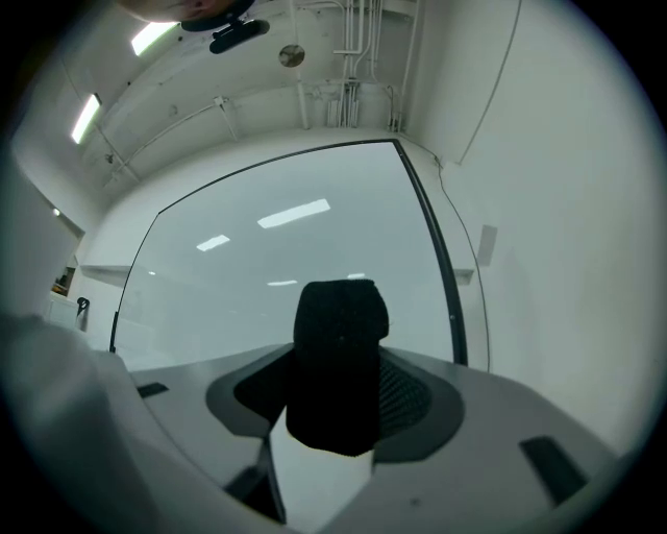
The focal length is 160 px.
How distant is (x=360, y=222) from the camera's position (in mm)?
252

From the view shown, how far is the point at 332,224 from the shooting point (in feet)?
0.86

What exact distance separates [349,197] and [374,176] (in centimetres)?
8.3

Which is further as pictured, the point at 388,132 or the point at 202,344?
the point at 388,132

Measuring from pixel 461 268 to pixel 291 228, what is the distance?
73.5 cm

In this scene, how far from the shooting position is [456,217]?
0.71 metres

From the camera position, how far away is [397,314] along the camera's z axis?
0.597 ft

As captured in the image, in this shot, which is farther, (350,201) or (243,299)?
(350,201)

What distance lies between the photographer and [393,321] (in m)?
0.18

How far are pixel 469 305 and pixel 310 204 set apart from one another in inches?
30.02

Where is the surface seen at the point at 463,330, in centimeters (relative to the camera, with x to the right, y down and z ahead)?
(15.8, 7.9, 15.5)

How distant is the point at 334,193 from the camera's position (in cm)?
29.7

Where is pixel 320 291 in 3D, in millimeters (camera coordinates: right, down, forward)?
(-11, 18, 112)

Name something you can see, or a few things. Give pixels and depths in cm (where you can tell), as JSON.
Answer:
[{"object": "white wall", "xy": [552, 210]}, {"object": "whiteboard", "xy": [262, 272], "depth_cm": 24.5}, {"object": "eraser", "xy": [336, 366], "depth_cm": 9.3}]

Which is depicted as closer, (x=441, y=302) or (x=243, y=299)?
(x=441, y=302)

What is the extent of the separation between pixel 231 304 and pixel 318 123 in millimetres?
1934

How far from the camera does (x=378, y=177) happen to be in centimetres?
29.7

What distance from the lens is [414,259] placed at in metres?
0.21
